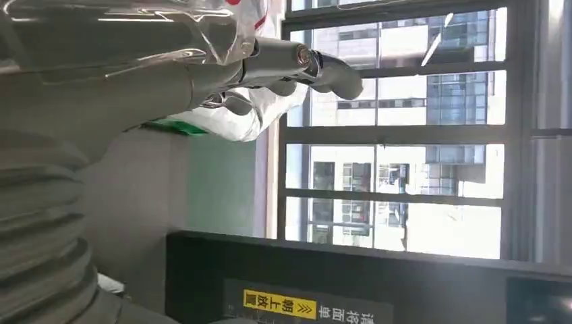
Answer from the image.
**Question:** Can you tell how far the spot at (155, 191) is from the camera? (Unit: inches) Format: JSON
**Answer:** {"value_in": 15.0}

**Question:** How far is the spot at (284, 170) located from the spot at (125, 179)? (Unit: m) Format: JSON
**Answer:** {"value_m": 2.337}

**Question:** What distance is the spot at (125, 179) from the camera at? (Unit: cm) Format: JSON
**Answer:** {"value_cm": 33.1}

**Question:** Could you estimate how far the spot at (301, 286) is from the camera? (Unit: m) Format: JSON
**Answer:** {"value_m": 0.340}

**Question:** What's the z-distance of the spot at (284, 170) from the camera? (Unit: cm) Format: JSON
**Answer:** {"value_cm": 266.1}

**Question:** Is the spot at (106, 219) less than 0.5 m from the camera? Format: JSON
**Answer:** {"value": true}

